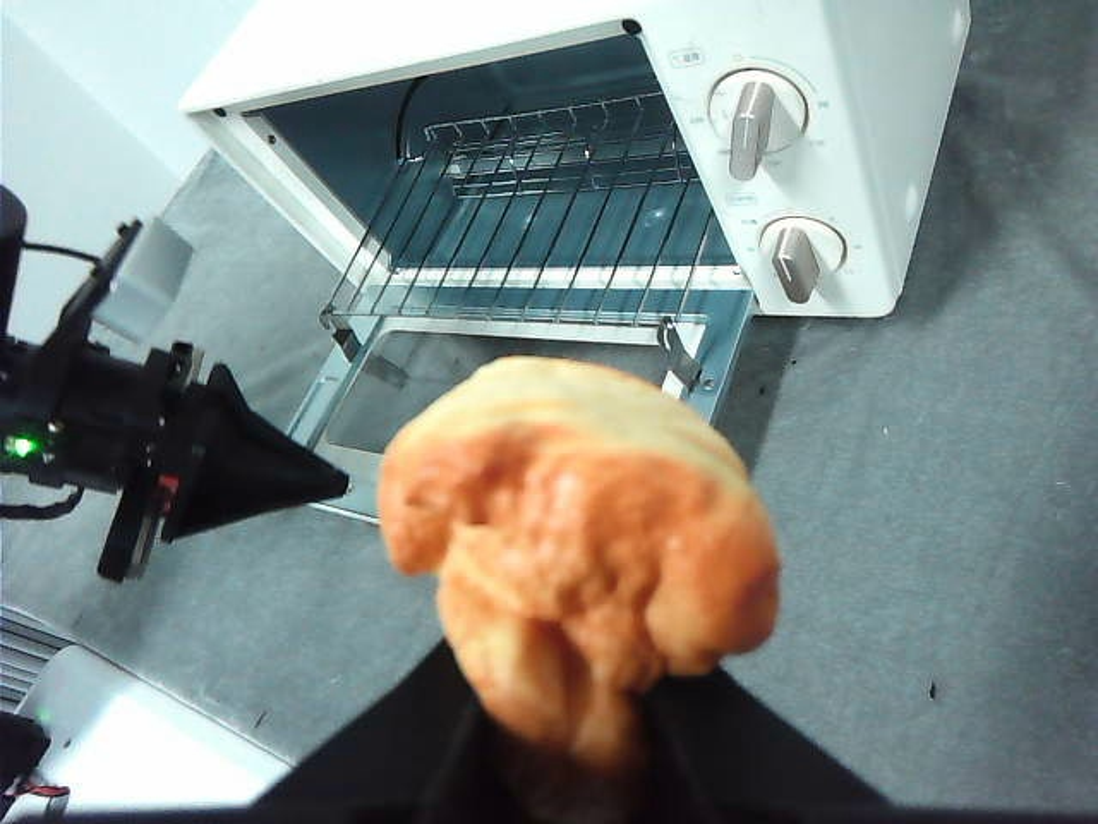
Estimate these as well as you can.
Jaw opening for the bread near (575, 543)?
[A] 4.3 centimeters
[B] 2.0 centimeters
[A] 4.3 centimeters
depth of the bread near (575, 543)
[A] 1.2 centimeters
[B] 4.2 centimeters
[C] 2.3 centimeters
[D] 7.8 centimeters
[D] 7.8 centimeters
